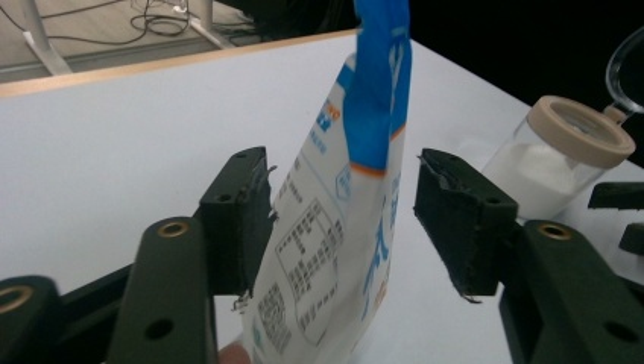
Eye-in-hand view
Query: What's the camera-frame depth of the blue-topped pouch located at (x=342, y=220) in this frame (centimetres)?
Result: 10 centimetres.
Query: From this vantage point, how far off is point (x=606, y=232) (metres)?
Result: 0.33 metres.
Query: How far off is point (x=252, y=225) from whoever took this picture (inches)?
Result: 3 inches.
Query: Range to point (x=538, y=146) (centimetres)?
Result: 28 centimetres.
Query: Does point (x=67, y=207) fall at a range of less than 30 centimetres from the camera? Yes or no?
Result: Yes.
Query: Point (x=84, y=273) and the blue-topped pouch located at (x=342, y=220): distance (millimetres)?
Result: 162 millimetres.
